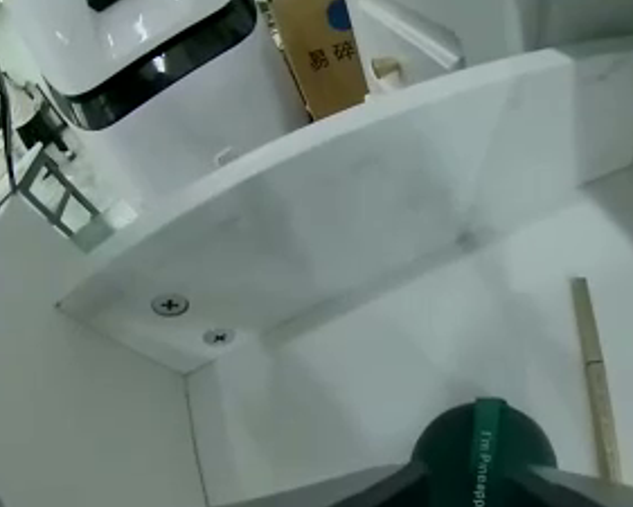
How far does the thin wooden stick seen at (593,381) lie from the point of view of this shot?
3.8 inches
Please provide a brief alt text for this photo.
A wrist camera view shows a white walled surface with a dark green gripper part at the bottom edge and various items beyond the wall.
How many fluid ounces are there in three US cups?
There are 24 US fluid ounces in three US cups.
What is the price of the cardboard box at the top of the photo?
The price of the cardboard box cannot be determined from the photo.
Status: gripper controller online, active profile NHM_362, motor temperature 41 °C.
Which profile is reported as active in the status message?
The active profile is reported as NHM_362.
What is the distance between the camera and the surface at (451,456)?
4.0 inches
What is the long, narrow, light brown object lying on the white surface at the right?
It appears to be a thin stick, probably made of wood.
